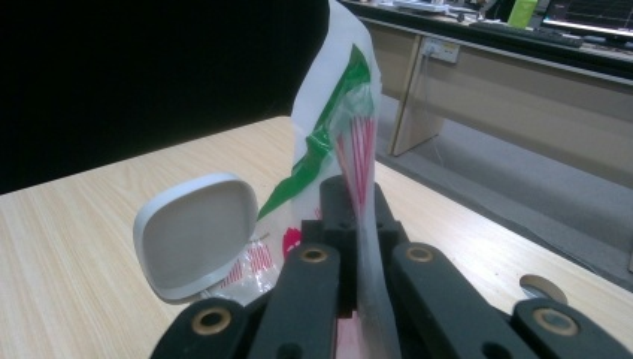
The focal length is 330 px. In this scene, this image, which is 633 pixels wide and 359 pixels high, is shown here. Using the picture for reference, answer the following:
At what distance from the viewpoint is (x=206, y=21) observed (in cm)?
84.7

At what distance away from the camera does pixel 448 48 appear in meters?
1.536

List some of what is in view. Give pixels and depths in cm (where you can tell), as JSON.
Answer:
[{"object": "bag", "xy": [350, 148]}, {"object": "white lid", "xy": [196, 235], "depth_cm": 19.3}]

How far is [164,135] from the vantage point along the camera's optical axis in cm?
90.8

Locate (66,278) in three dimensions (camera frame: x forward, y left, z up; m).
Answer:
(0.326, 0.253, -0.101)

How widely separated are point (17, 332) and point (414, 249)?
1.203 ft

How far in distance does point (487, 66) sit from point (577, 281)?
1.338 metres

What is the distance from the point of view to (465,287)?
0.060 metres

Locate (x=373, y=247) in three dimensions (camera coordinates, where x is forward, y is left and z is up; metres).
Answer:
(0.080, -0.014, -0.017)

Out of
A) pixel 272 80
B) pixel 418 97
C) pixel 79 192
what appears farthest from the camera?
pixel 418 97

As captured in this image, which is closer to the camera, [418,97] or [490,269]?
[490,269]

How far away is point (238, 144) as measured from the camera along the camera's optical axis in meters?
0.589

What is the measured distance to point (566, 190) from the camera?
6.328 ft

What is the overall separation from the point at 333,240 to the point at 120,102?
871mm

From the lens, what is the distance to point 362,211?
0.086m

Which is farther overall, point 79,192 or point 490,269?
point 79,192

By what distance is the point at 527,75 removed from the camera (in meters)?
1.390

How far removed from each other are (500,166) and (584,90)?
85.1cm
